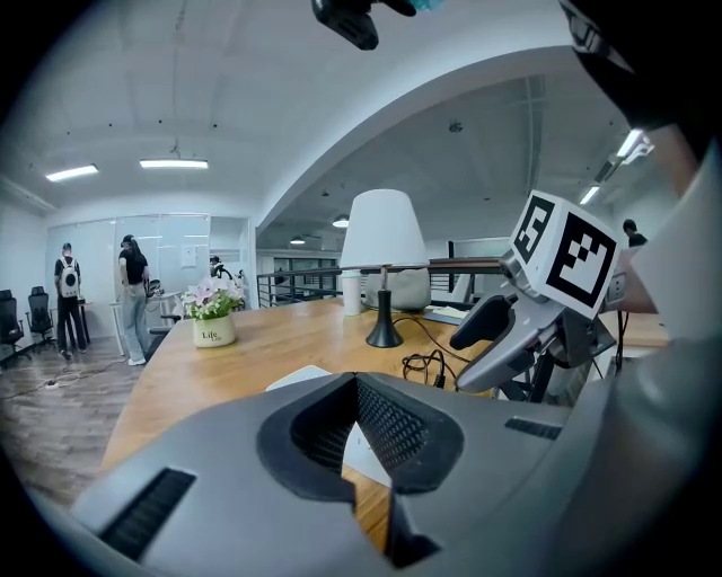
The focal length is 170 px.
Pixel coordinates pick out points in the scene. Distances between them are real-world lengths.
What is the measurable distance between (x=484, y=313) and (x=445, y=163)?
3.837 meters

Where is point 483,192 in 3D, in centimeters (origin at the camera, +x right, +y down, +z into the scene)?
(313.5, -245.7, 341.8)

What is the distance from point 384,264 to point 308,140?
236.3 centimetres

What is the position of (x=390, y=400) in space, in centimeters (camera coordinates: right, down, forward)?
(1.4, 5.1, 6.9)

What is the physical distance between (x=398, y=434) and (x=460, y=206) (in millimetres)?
5713

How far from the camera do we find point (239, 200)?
10.207 ft

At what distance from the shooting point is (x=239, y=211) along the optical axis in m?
3.174

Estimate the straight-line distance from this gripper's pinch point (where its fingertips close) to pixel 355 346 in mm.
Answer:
313

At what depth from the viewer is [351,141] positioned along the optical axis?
50.01 inches

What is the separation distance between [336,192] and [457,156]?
2.894m

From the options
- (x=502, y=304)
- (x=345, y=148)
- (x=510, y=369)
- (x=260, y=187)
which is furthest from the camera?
(x=260, y=187)

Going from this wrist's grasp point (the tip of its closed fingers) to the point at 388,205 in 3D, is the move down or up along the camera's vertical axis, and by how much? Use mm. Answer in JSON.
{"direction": "up", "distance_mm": 226}

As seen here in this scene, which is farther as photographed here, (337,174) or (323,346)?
(337,174)

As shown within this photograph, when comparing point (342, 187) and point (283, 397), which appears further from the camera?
point (342, 187)

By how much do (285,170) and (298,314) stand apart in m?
2.595

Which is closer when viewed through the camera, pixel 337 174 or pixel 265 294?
pixel 337 174

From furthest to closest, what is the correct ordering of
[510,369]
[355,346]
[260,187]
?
1. [260,187]
2. [355,346]
3. [510,369]

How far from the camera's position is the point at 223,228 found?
131.92 inches

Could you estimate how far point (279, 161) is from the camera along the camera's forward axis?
2.421 m

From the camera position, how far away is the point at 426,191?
151.80 inches

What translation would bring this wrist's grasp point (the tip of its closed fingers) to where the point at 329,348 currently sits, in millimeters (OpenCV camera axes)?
(-80, 93, 288)

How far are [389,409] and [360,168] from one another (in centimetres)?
394.7

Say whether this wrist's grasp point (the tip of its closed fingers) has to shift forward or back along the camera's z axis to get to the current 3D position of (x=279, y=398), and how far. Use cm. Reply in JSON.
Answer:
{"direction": "back", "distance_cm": 4.6}

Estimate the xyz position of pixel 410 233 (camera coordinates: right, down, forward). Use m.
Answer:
(0.103, -0.113, 0.332)

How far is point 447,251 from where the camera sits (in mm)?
5580

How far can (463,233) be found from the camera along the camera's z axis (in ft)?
17.148

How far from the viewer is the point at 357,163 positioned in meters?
2.938
